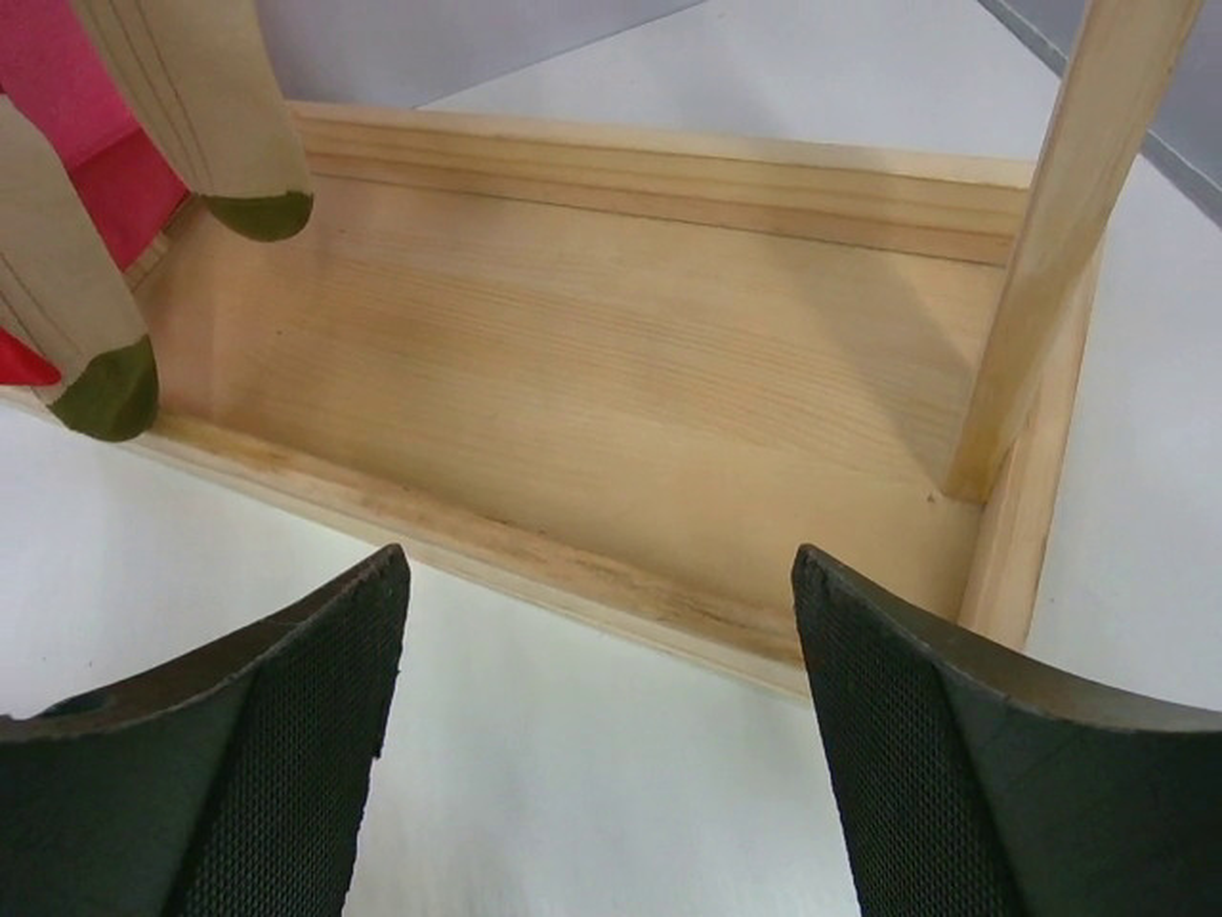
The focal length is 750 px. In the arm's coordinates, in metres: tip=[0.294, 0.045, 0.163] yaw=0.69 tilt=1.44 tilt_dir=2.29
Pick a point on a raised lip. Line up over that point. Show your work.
Raised lip: at (573, 574)
Going straight down, the gripper lands at: (700, 733)
Offset right in the picture ≈ -0.035 m
Offset up in the picture ≈ 0.046 m
Picture right, in the arm's axes = (cos(yaw), sin(yaw)) = (cos(0.69), sin(0.69)) = (0.771, 0.637)
Picture up, in the arm's axes = (-sin(yaw), cos(yaw)) = (-0.637, 0.771)
Move = offset right · picture right + offset up · picture up = -0.035 · (0.771, 0.637) + 0.046 · (-0.637, 0.771) = (-0.056, 0.013) m
New position = tip + move = (0.294, 0.045) + (-0.056, 0.013) = (0.238, 0.058) m
Distance to move = √((-0.056)² + 0.013²) = 0.057 m
Lined up before moving (within 0.02 m)? 0.057 ≥ 0.02, so no
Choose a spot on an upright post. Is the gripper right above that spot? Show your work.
Upright post: at (1051, 249)
Going straight down, the gripper lands at: (700, 733)
Offset right in the picture ≈ 0.110 m
Offset up in the picture ≈ 0.077 m
Picture right, in the arm's axes = (cos(yaw), sin(yaw)) = (cos(0.69), sin(0.69)) = (0.771, 0.637)
Picture up, in the arm's axes = (-sin(yaw), cos(yaw)) = (-0.637, 0.771)
Move = offset right · picture right + offset up · picture up = 0.110 · (0.771, 0.637) + 0.077 · (-0.637, 0.771) = (0.036, 0.129) m
New position = tip + move = (0.294, 0.045) + (0.036, 0.129) = (0.330, 0.174) m
Distance to move = √(0.036² + 0.129²) = 0.134 m
Lined up (within 0.02 m)? 0.134 ≥ 0.02, so no
